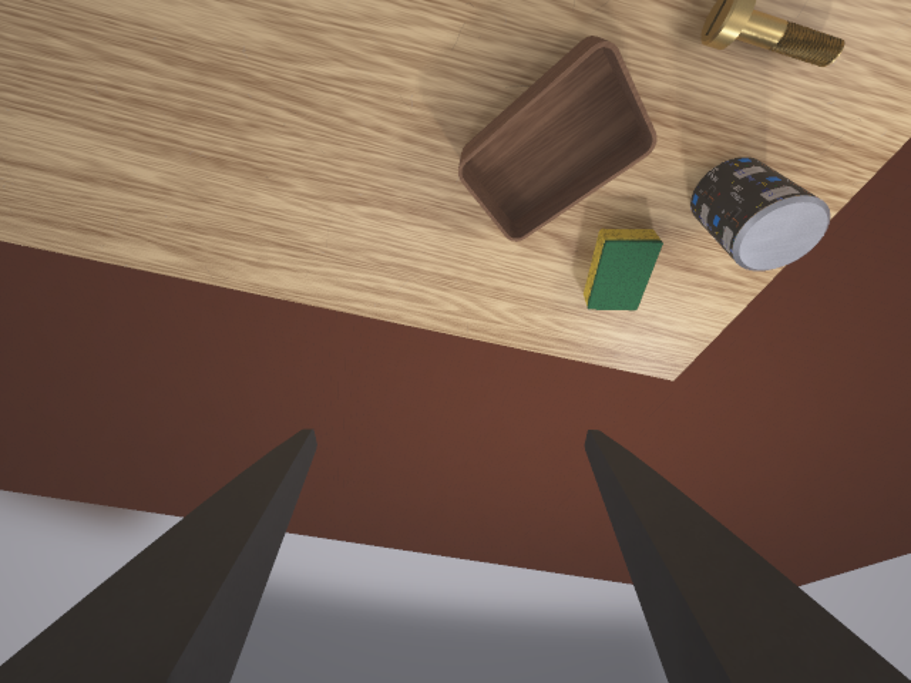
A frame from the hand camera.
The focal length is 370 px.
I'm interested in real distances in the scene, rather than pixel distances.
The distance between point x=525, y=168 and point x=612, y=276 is 16.9 cm.
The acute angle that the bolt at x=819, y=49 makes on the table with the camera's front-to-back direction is 81 deg.
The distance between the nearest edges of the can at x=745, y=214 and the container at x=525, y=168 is 9.0 cm.
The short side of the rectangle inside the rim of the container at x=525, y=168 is 10.0 cm.
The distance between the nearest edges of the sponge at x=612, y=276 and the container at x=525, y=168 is 7.0 cm.
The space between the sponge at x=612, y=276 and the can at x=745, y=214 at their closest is 4.1 cm.
